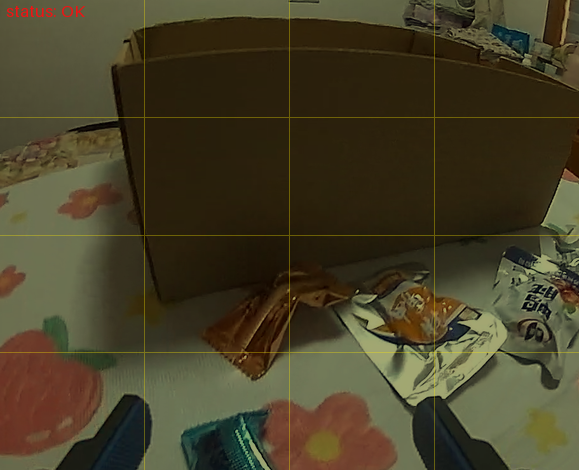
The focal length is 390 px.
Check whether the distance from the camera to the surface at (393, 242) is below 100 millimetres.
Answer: No
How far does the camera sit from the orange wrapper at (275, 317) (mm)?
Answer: 171 millimetres.
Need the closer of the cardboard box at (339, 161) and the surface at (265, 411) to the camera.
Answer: the surface at (265, 411)
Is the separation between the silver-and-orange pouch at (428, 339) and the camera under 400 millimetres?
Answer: Yes
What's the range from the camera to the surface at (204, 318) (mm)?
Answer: Looks like 188 millimetres.
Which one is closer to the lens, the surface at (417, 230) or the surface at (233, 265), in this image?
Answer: Closer: the surface at (233, 265)
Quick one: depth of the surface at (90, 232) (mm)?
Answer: Looks like 249 millimetres.
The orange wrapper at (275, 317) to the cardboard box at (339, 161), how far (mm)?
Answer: Close to 77 millimetres.
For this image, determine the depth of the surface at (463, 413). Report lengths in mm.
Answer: 146 millimetres, roughly.
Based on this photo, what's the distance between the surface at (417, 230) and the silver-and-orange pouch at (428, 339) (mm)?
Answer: Roughly 81 millimetres.
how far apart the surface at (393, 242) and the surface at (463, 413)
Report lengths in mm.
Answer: Roughly 111 millimetres in a straight line.
